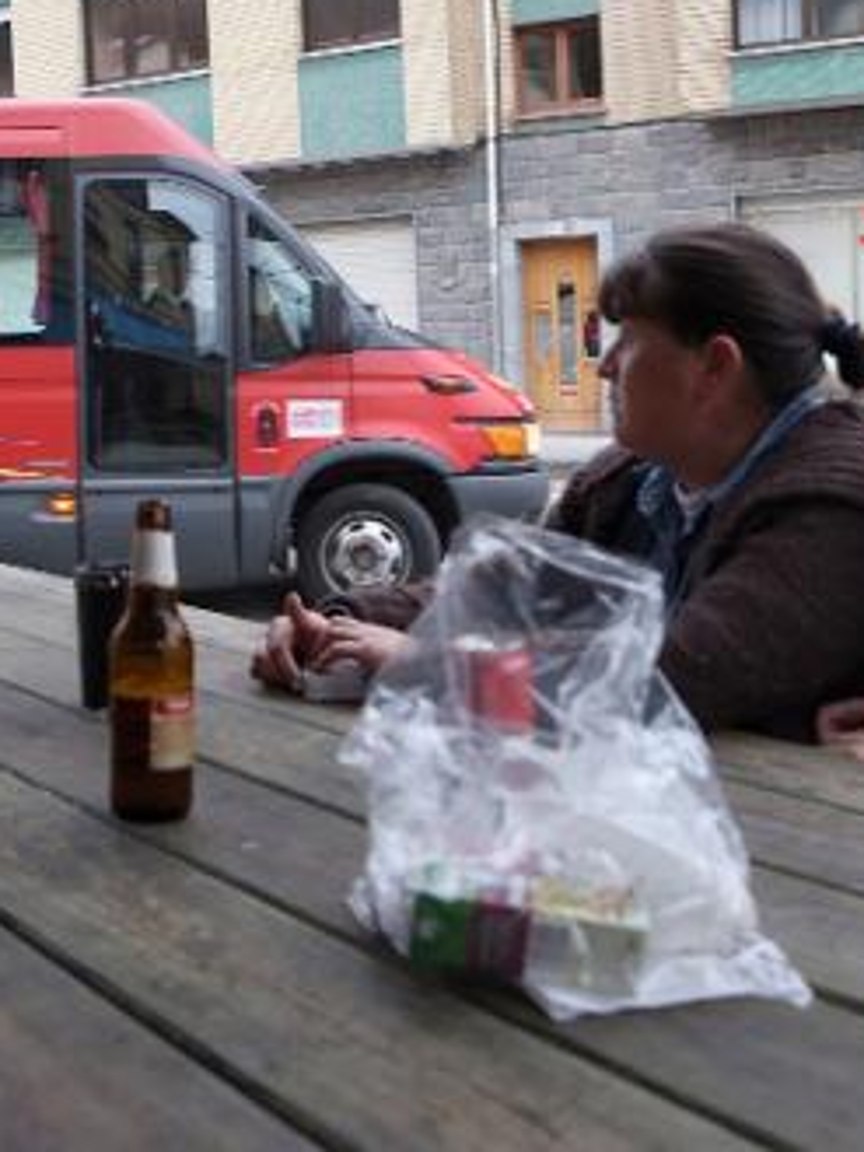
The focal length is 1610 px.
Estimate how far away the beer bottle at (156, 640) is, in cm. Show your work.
Opposite edges: (152, 498), (150, 822)
Physical size ≈ 34.0 cm
Size in pixels = √((152 − 150)² + (822 − 498)²) = 324 px
Distance = focal length × physical size / size in pixels = 1610 × 34.0 / 324 = 169.0 cm
